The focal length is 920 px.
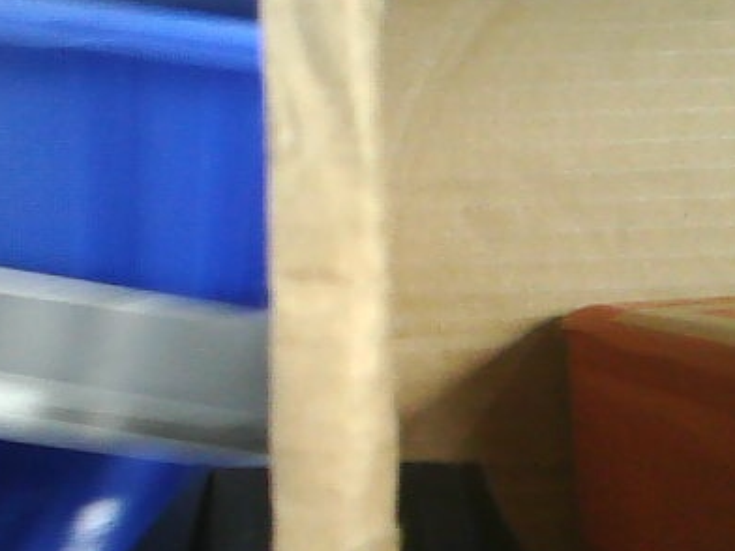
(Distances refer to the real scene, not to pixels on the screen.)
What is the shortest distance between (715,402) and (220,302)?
33.7 cm

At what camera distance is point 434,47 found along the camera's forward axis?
24.7cm

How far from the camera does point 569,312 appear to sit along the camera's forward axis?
254 mm

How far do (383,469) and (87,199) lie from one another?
0.413 meters

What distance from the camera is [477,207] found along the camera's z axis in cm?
25.1

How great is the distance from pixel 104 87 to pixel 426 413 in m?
0.256

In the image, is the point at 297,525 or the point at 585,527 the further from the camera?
the point at 585,527

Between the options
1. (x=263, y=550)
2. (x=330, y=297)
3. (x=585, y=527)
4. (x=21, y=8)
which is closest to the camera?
(x=330, y=297)

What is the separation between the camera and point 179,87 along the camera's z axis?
16.61 inches

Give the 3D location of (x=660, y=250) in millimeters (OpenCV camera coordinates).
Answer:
(79, -7, 256)

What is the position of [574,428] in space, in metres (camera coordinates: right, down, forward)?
(0.055, 0.041, 0.250)

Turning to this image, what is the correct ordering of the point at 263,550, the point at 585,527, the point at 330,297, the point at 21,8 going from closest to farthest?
the point at 330,297, the point at 263,550, the point at 585,527, the point at 21,8

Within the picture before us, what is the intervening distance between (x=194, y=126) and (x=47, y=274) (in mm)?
119

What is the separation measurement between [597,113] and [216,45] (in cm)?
19.7

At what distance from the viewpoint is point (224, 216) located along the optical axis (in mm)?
456

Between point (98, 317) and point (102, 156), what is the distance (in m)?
0.087

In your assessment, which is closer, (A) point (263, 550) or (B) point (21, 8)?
(A) point (263, 550)

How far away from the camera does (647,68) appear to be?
25.3cm

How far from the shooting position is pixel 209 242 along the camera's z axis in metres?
0.463

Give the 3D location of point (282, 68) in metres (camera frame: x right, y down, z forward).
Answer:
(-0.007, -0.016, 0.071)

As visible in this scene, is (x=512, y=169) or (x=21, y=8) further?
(x=21, y=8)

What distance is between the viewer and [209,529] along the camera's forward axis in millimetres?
97

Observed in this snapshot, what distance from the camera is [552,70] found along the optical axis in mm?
251
